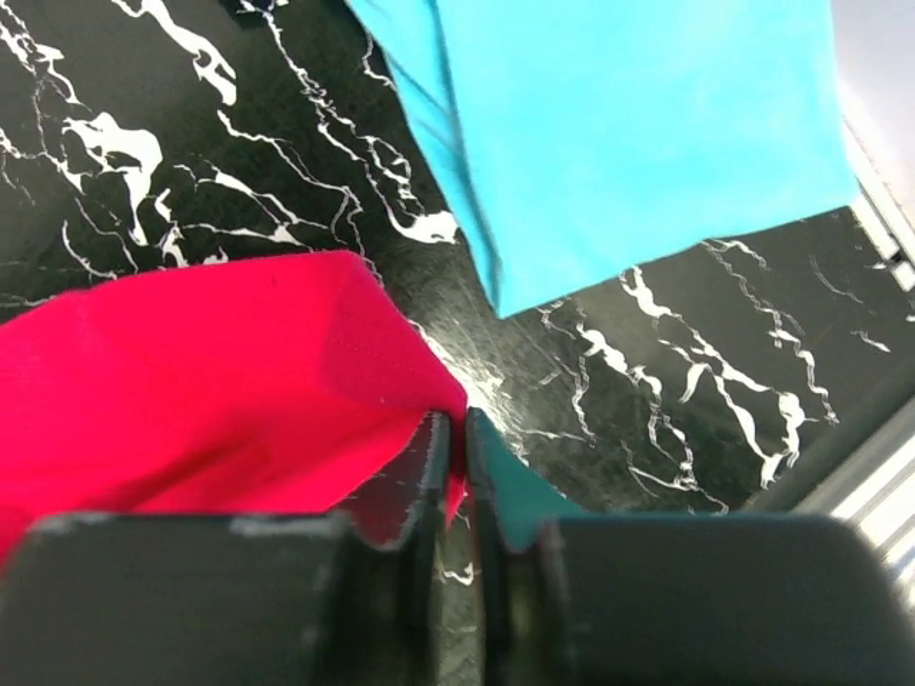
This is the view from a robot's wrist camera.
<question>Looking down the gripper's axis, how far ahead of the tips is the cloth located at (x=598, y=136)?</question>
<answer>14.3 cm</answer>
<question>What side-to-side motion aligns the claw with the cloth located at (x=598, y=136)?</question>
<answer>6.0 cm right</answer>
